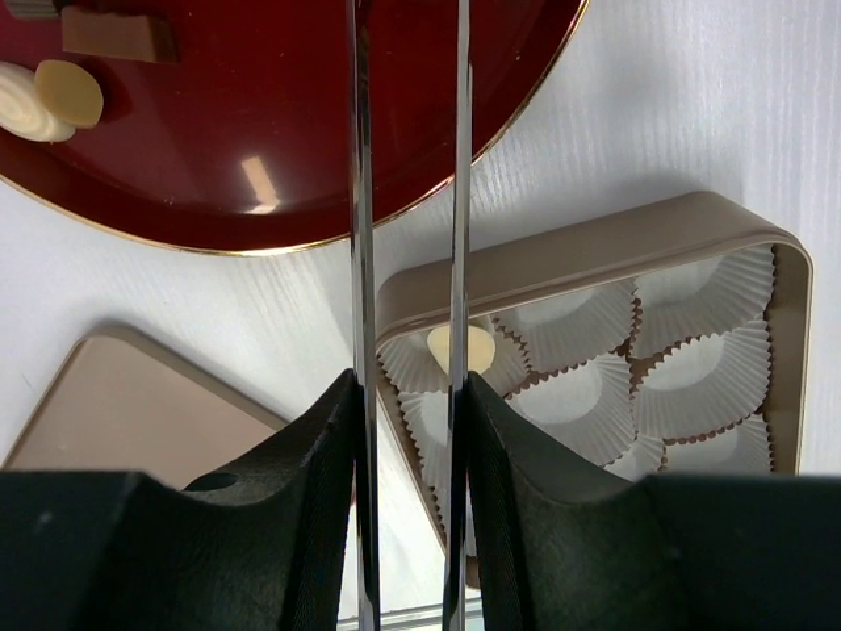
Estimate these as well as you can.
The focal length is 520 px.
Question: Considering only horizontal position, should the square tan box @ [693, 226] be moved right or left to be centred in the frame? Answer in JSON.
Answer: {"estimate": "left"}

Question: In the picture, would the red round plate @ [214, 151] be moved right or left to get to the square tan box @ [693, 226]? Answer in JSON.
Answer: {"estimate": "right"}

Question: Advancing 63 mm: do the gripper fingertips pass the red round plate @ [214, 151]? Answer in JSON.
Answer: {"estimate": false}

